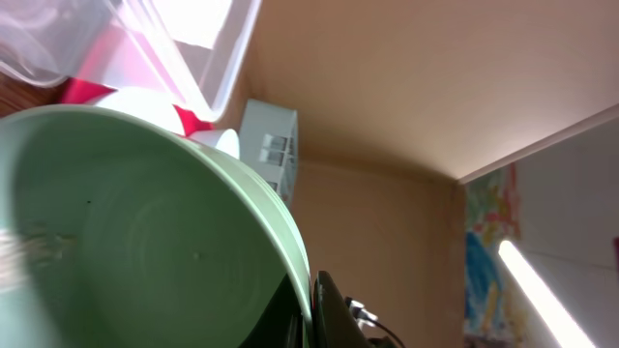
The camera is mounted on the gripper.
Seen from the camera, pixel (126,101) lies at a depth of twenty-three centimetres.
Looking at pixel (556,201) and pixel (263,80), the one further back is pixel (556,201).
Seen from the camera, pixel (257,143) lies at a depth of sixty-one centimetres.
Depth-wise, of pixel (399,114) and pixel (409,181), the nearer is pixel (399,114).
